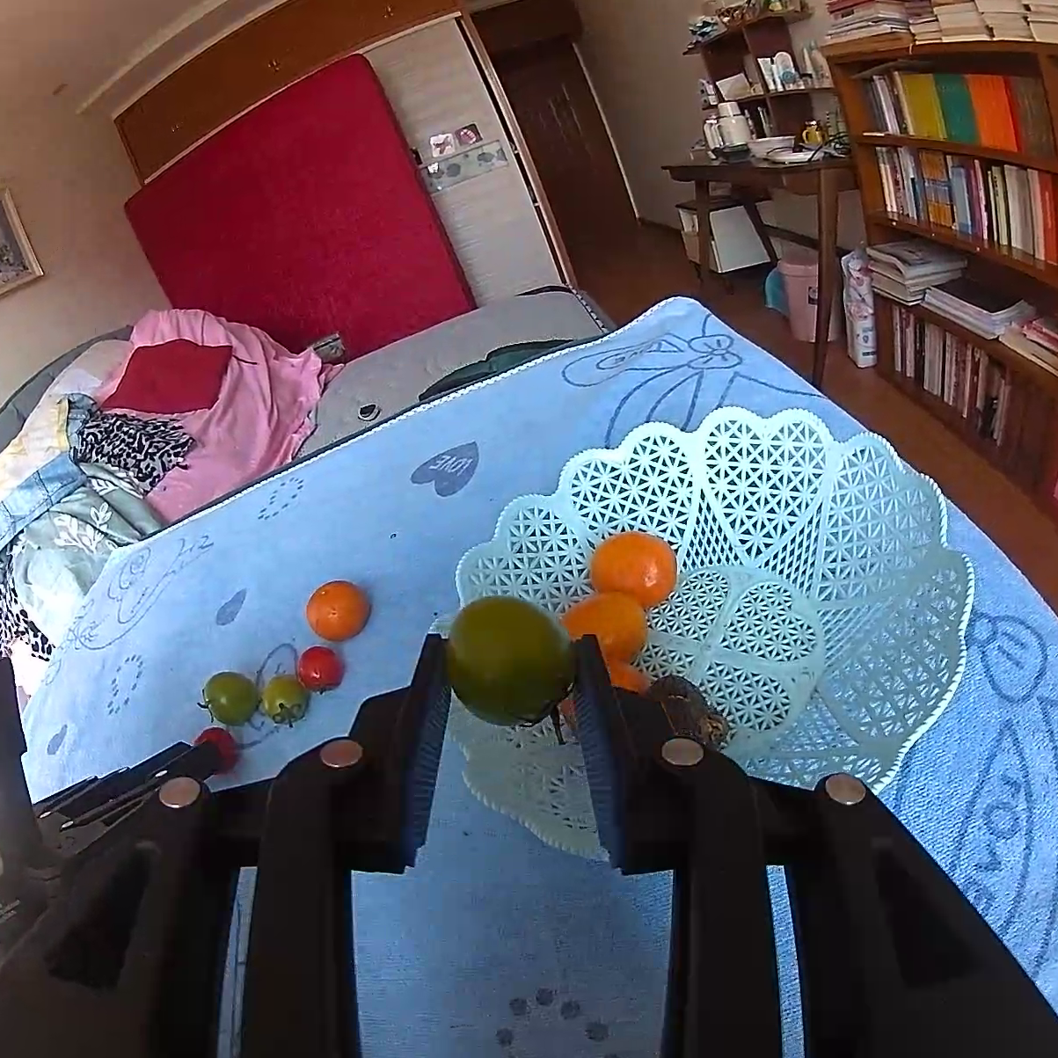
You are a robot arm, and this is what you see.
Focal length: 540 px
The width across the green fruit at (510, 660) works out to 1.0 in.
The 3D distance between the green fruit at (510, 660) and the white basket at (818, 609) comes to 6.9 in.
Weighing the green tomato at (285, 696) against the white basket at (818, 609) for camera distance, the nearer is the white basket.
From the viewpoint of this photo, the green fruit at (510, 660) is 4.1 in away.
